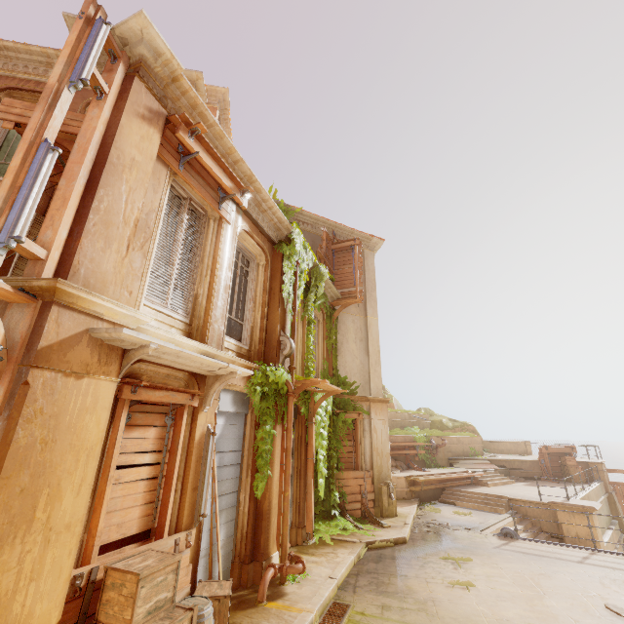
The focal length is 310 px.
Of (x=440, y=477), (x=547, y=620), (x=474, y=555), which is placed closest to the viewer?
(x=547, y=620)

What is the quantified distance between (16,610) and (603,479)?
28844mm

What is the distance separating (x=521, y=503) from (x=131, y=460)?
17067 mm

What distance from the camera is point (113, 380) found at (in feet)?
13.2

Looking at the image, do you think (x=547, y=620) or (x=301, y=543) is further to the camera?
(x=301, y=543)

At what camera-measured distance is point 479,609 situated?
6164 mm

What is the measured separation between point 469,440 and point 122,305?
25333 millimetres

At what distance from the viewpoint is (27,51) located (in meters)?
8.70

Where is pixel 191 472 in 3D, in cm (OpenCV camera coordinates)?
(-211, 282, 548)

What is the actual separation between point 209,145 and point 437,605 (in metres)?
10.3

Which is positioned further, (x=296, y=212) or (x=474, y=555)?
(x=296, y=212)

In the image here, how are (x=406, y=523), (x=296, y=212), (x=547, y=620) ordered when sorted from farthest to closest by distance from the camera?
(x=296, y=212) → (x=406, y=523) → (x=547, y=620)

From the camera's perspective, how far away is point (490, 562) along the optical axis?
8508 mm

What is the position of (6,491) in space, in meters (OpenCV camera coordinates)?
(-2.86, 1.68, 2.92)

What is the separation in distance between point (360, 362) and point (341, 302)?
289cm

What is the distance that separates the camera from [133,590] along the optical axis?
138 inches

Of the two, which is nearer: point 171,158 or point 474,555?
point 171,158

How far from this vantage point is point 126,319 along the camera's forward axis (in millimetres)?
4219

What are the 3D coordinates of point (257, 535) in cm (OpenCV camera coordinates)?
(-121, 502, 700)

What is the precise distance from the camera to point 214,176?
6621 mm

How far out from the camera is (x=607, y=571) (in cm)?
804

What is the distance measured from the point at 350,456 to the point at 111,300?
11.4m

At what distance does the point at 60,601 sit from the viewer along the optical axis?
3.22 metres
